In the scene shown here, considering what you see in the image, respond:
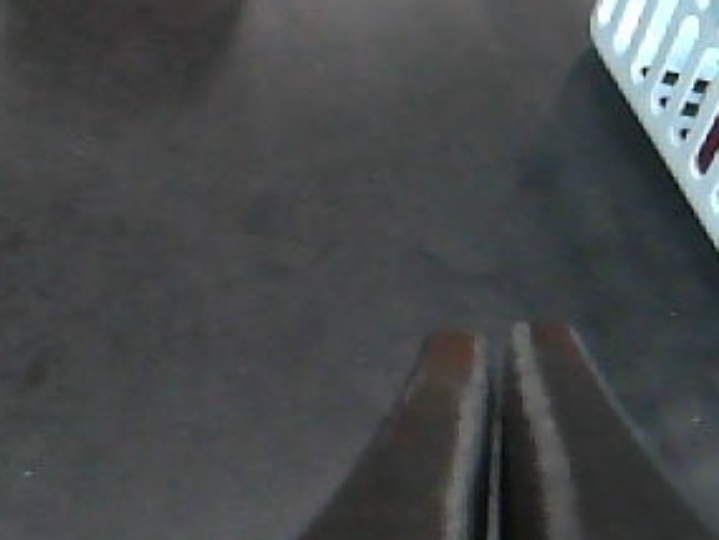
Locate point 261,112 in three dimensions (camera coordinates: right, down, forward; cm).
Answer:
(-3.5, -5.6, 44.3)

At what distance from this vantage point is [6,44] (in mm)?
437

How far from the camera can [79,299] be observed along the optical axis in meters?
0.379

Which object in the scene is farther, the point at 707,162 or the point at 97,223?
the point at 707,162

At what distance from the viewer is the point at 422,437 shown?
9.6 cm

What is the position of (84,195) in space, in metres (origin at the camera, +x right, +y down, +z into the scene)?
(-0.085, -0.024, 0.403)

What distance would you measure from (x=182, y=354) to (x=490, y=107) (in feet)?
0.537

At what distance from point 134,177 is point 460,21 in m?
0.160

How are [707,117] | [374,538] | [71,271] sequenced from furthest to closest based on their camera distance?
[707,117] → [71,271] → [374,538]

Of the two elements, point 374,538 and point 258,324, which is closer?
point 374,538

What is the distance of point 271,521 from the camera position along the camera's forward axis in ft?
1.140

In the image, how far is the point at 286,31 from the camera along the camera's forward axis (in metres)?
0.475

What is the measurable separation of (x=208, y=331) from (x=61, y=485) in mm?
62

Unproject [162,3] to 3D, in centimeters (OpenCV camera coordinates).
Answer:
(-7.3, -9.9, 46.8)

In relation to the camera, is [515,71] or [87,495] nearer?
[87,495]

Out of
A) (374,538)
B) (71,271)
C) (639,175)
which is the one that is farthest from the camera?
(639,175)

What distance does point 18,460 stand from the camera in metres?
0.344

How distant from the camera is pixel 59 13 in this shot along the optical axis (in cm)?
45.3

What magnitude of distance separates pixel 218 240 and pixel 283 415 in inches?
2.56

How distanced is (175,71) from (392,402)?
149 mm

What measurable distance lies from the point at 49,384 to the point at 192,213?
7.5cm

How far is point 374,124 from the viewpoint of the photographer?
452mm

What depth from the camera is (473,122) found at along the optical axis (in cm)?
46.5
